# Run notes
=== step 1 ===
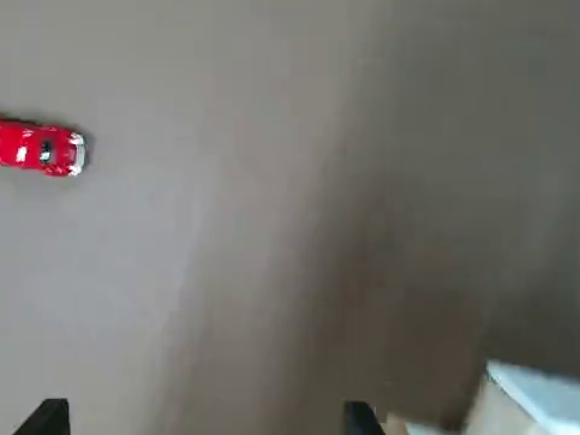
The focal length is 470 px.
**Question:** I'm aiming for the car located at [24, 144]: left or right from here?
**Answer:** For the car located at [24, 144], it's left.

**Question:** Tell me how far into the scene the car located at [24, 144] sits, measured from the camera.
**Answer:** I'd estimate 40.0 centimeters.

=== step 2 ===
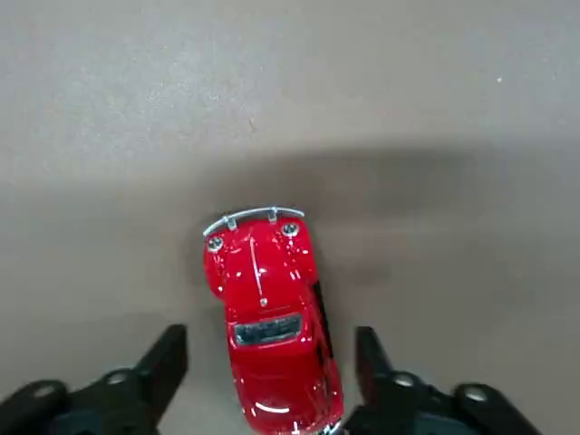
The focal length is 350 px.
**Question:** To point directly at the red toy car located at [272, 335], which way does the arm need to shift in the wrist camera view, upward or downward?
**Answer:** Direction: up.

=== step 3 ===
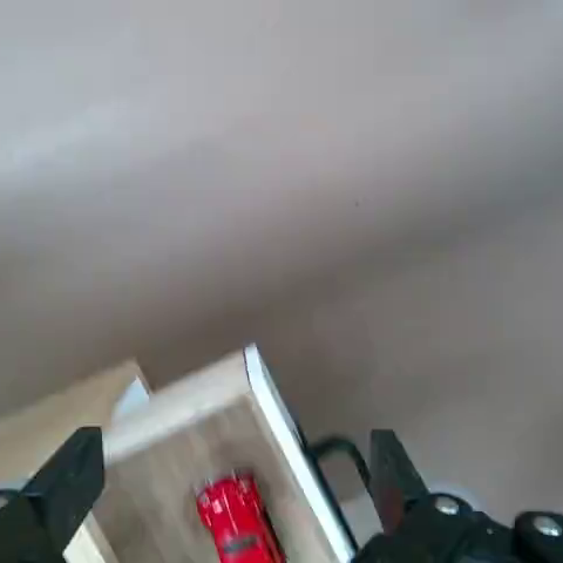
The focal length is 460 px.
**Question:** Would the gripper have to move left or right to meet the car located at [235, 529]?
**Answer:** Left, judging by the image.

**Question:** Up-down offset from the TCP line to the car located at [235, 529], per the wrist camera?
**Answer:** 13.7 centimeters down in the tool frame.

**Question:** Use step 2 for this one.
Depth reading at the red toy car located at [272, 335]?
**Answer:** Its depth is about 13.1 centimeters.

